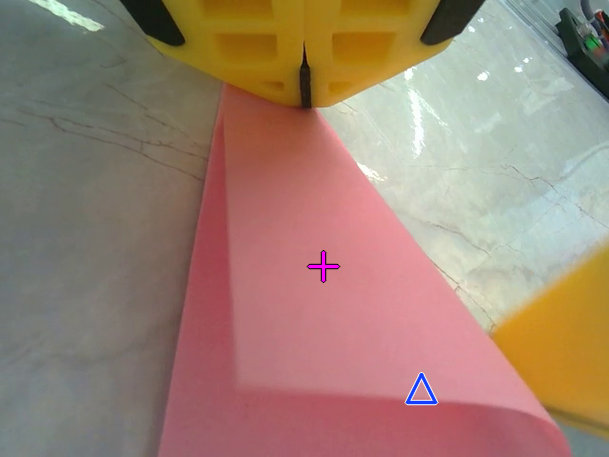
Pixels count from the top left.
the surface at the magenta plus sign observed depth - 7 cm.
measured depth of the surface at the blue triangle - 7 cm.
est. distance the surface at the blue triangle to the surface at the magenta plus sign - 3 cm.
